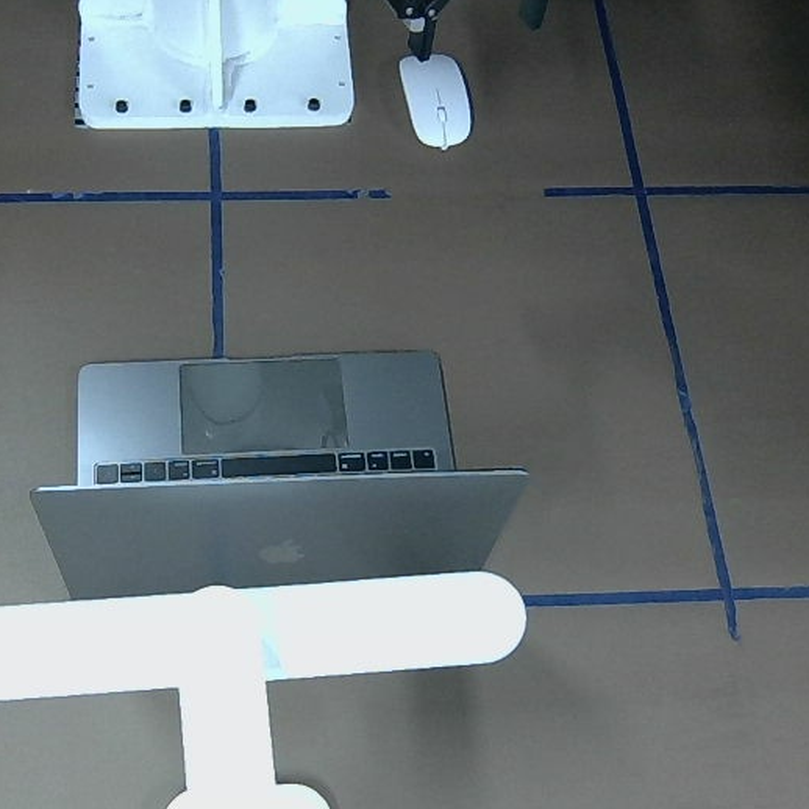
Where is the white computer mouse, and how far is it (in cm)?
(436, 89), 102.7 cm
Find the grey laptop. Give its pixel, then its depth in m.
(214, 469), 0.873 m
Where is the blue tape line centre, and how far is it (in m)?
(217, 263), 0.965 m
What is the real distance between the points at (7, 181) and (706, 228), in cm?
65.4
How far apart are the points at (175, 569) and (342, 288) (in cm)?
34.5
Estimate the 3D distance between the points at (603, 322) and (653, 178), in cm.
17.4
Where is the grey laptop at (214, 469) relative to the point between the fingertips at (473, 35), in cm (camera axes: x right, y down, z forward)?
-19.4, 31.1, 9.7
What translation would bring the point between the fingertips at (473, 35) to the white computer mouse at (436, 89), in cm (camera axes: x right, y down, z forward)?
0.6, -5.2, 25.1
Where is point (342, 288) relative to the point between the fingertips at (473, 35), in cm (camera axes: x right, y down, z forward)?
-8.6, 14.8, 19.0
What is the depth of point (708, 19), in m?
1.12
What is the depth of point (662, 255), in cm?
99.7
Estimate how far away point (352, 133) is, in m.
1.03
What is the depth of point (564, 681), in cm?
82.7
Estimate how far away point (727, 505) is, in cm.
88.9
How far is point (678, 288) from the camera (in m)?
0.98
